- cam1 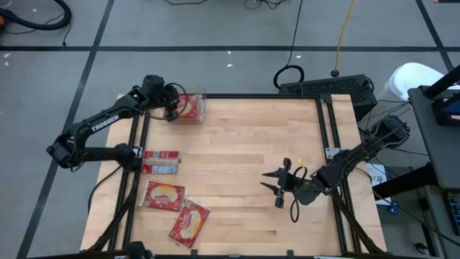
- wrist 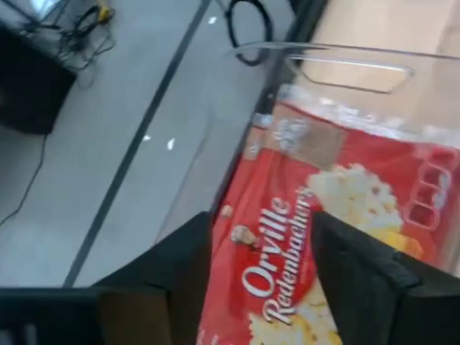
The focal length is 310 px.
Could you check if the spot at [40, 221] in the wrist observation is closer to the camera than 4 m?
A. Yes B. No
A
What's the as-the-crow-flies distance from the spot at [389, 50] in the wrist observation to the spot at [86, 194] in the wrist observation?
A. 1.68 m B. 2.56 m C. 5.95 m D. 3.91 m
A
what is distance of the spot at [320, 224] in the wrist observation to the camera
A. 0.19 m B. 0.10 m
B
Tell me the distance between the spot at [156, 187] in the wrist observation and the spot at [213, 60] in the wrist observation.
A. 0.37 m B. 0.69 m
B
